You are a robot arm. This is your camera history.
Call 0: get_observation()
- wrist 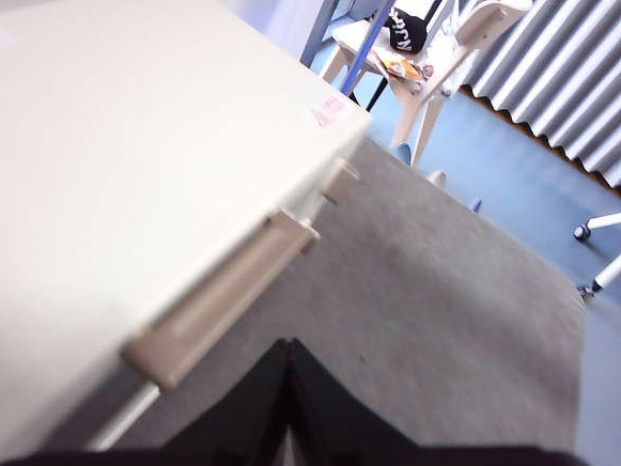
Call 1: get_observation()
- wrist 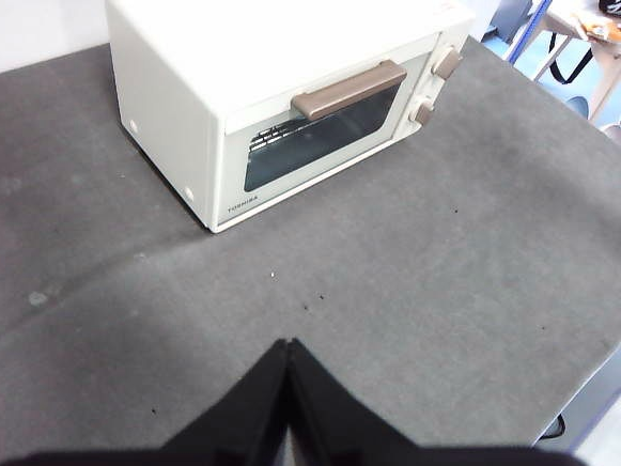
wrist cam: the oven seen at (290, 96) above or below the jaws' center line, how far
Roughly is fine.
You need 53 millimetres up.
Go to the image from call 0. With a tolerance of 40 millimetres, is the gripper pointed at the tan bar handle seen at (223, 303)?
No
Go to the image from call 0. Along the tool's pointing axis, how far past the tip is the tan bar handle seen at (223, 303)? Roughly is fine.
Around 123 millimetres forward.
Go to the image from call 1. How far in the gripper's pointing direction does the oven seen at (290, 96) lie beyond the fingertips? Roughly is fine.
The oven seen at (290, 96): 370 millimetres.
